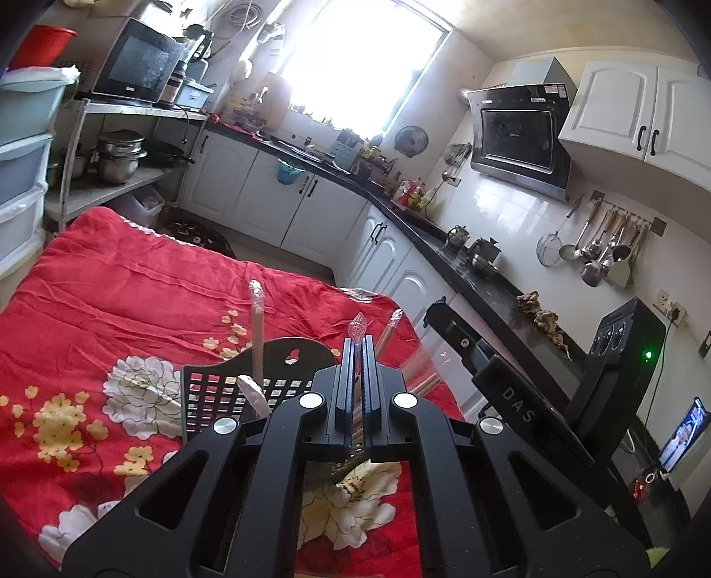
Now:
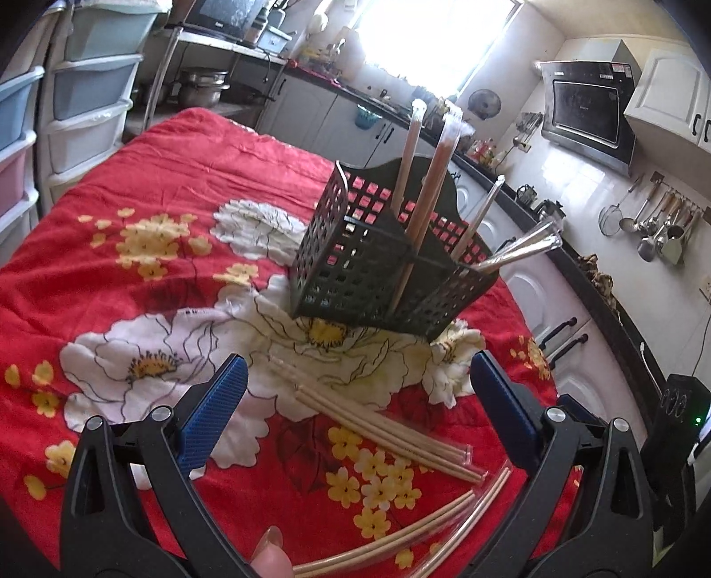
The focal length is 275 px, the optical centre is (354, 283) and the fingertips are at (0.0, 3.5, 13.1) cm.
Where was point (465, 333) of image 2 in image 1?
[373, 467]
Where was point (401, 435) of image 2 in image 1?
out of view
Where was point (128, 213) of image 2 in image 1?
[33, 393]
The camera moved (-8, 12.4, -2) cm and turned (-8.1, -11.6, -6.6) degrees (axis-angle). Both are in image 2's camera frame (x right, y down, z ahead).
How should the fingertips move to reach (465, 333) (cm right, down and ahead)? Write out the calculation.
In image 1: (373, 467)
Lens distortion: too large to triangulate
Estimated depth ≈ 32.8 cm
Right of the camera ≈ 14.2 cm
Down from the camera ≈ 6.4 cm
Offset = (right, down, depth) - fingertips = (14.2, 6.4, 32.8) - (0.0, 3.5, 13.1) = (14.2, 2.9, 19.7) cm
Would closing now pinch that exact spot? no
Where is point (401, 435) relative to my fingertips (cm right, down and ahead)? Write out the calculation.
In image 1: out of view, so can't triangulate
Estimated depth ≈ 19.4 cm
Right of the camera ≈ 3.8 cm
Down from the camera ≈ 12.2 cm
Offset = (right, down, depth) - fingertips = (3.8, 12.2, 19.4) - (0.0, 3.5, 13.1) = (3.8, 8.7, 6.3) cm
Would closing now pinch that exact spot? no
